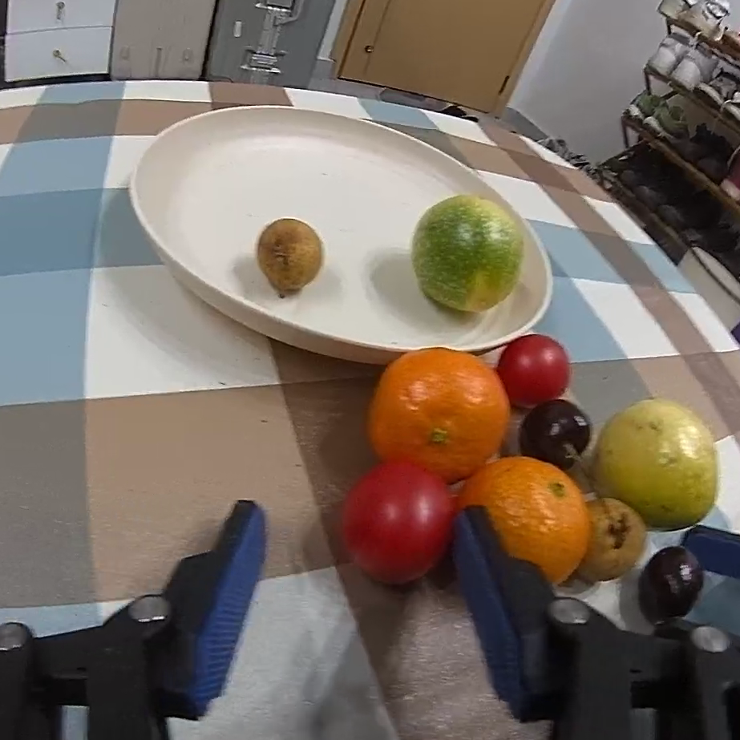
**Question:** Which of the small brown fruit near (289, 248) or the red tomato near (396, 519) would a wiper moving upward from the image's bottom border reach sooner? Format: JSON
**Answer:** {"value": "the red tomato"}

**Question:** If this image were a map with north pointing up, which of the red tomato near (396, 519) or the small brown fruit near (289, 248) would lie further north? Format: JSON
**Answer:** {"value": "the small brown fruit"}

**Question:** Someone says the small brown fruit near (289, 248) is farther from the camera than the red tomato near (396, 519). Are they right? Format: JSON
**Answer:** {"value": "yes"}

